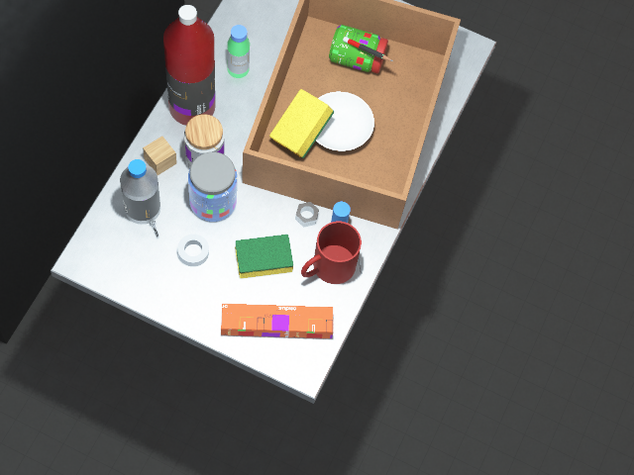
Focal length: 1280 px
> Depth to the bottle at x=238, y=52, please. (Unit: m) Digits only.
2.38
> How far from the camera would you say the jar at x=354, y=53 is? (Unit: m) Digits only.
2.43
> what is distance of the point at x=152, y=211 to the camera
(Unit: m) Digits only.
2.29
